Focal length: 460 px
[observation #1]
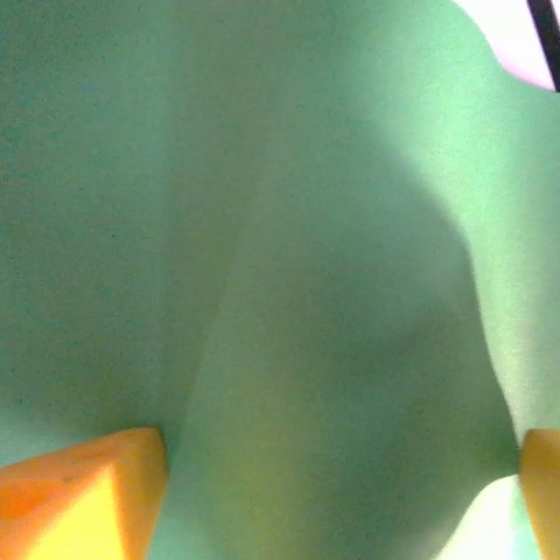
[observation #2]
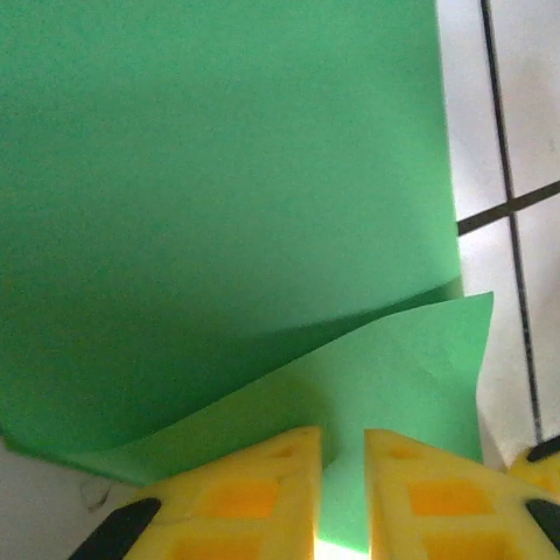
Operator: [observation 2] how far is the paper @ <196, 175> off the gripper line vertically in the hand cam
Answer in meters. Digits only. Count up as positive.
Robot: +0.054
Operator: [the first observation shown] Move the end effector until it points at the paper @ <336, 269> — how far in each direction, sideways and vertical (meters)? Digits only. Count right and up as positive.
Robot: (-0.001, +0.036)
